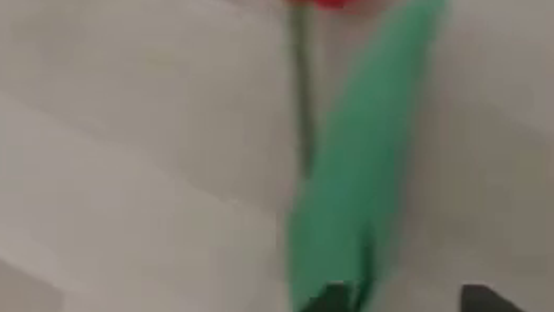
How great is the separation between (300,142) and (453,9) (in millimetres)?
50

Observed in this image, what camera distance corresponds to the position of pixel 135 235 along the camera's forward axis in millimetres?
192

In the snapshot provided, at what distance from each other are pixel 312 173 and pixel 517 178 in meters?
0.051

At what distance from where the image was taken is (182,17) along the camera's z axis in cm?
18.2

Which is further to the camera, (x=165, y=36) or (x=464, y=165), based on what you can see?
(x=165, y=36)

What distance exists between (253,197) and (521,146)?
69mm

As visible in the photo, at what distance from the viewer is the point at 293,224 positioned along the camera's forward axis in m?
0.177

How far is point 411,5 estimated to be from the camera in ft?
0.535

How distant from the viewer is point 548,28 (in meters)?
0.154

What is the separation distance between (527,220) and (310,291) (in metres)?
0.058

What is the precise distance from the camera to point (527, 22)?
15.6 centimetres

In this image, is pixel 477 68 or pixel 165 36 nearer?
pixel 477 68

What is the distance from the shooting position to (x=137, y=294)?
19.3cm

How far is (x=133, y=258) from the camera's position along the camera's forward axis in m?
0.193

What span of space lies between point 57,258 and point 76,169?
1.05 inches

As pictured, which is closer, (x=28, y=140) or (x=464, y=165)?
(x=464, y=165)

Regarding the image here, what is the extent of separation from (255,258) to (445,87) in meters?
0.067

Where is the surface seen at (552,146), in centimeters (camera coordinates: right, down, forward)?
(6.6, -0.2, 15.6)

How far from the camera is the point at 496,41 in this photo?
0.519 ft

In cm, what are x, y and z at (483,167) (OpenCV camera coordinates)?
(5.1, 0.3, 16.1)

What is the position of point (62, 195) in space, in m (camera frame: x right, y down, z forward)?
(-0.060, 0.011, 0.198)
